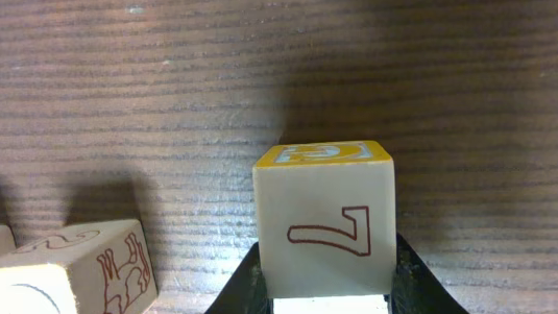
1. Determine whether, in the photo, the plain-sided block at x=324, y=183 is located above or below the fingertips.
above
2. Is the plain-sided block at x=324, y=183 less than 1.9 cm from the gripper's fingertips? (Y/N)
N
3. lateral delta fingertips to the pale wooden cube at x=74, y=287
6.1 cm to the left
